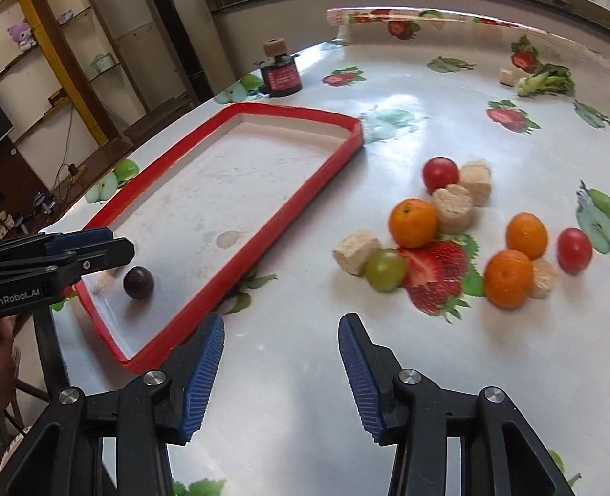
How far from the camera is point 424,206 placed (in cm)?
19.5

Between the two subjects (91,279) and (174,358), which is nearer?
(174,358)

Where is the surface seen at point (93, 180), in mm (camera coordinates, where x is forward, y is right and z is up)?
(1426, -1243, 397)

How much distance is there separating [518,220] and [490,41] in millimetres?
483

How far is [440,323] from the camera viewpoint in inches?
6.83

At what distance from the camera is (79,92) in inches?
52.54

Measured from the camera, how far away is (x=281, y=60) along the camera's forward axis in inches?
15.57

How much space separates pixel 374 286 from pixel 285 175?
0.152 meters

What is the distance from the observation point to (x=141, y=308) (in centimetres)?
22.6

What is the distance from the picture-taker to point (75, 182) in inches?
58.15

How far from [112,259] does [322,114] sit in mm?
252

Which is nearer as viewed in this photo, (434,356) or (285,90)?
(434,356)

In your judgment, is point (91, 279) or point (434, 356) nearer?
point (434, 356)

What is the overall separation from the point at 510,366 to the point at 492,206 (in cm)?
13.3

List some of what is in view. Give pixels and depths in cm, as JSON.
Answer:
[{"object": "green grape", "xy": [385, 269], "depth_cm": 18.5}, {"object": "red-rimmed white tray", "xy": [311, 180], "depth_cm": 23.6}, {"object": "dark plum", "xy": [137, 282], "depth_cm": 21.9}, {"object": "cork lid", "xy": [275, 47], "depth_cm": 37.1}]

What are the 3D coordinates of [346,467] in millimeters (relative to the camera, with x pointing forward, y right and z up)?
(132, 26, -120)

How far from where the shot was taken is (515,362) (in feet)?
0.470

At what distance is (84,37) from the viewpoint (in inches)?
47.18
